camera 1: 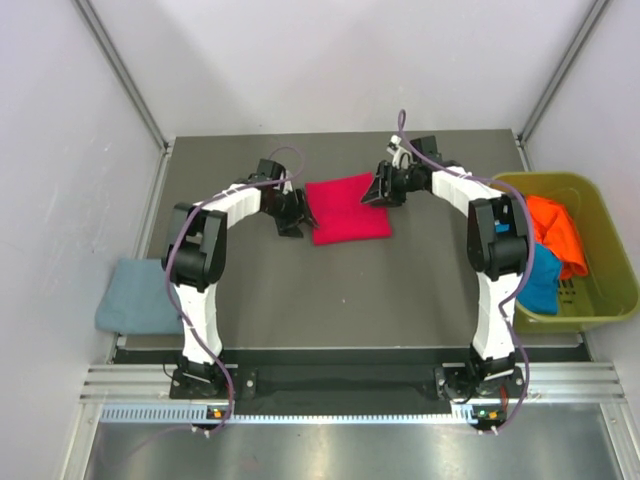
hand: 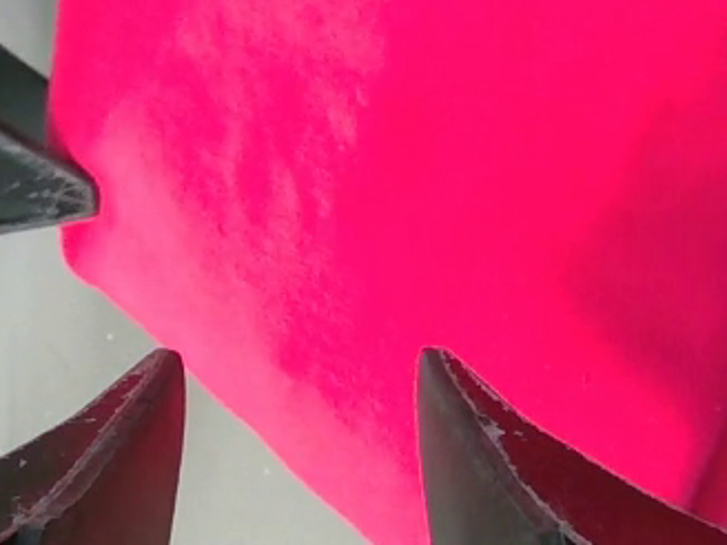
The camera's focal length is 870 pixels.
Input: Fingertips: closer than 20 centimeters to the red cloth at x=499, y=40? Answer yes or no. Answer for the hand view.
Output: yes
